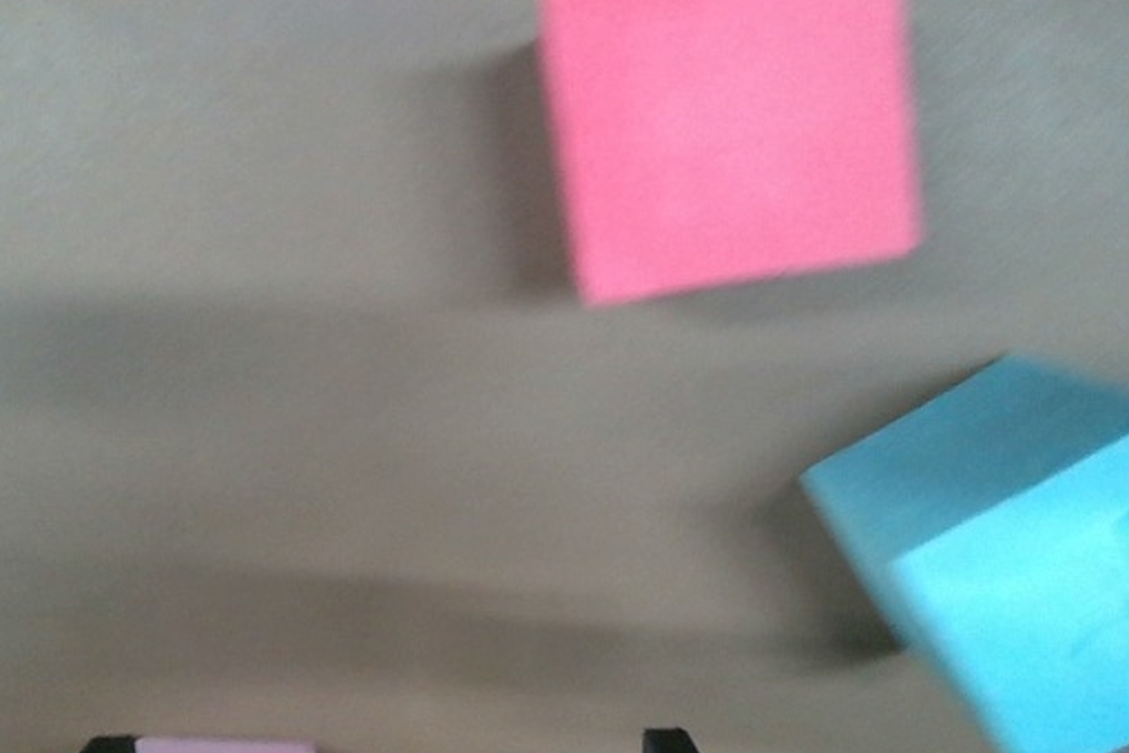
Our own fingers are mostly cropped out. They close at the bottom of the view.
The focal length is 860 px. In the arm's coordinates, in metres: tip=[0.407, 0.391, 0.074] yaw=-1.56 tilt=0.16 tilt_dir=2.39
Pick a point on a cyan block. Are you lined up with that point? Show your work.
Cyan block: pixel (992, 517)
Where the gripper would land: (438, 581)
Offset right in the image ≈ 0.120 m
Offset up in the image ≈ 0.037 m
Image right, in the arm's axes = (cos(yaw), sin(yaw)) = (cos(-1.56), sin(-1.56)) = (0.011, -1.000)
Image up, in the arm's axes = (-sin(yaw), cos(yaw)) = (1.000, 0.011)
Move = offset right * image right + offset up * image up = 0.120 * (0.011, -1.000) + 0.037 * (1.000, 0.011) = (0.038, -0.120) m
Goal = tip + move = (0.407, 0.391) + (0.038, -0.120) = (0.445, 0.271) m
Distance to move = sqrt(0.038^2 + (-0.120)^2) = 0.126 m
Lined up (within 0.02 m)? 0.126 >= 0.02, so no
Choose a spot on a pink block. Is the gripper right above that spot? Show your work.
Pink block: pixel (727, 74)
Where the gripper would land: (438, 581)
Offset right in the image ≈ 0.059 m
Offset up in the image ≈ 0.121 m
Image right, in the arm's axes = (cos(yaw), sin(yaw)) = (cos(-1.56), sin(-1.56)) = (0.011, -1.000)
Image up, in the arm's axes = (-sin(yaw), cos(yaw)) = (1.000, 0.011)
Move = offset right * image right + offset up * image up = 0.059 * (0.011, -1.000) + 0.121 * (1.000, 0.011) = (0.122, -0.058) m
Goal = tip + move = (0.407, 0.391) + (0.122, -0.058) = (0.529, 0.333) m
Distance to move = sqrt(0.122^2 + (-0.058)^2) = 0.135 m
Lined up (within 0.02 m)? 0.135 >= 0.02, so no
